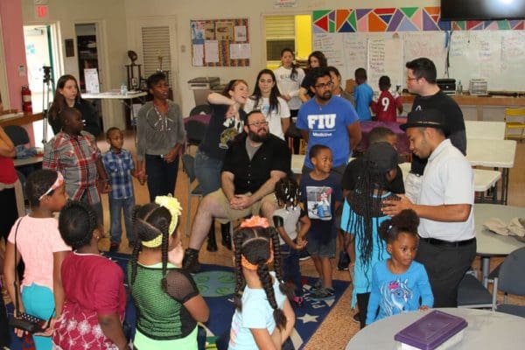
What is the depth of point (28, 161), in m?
6.676
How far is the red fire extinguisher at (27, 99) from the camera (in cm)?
952.3
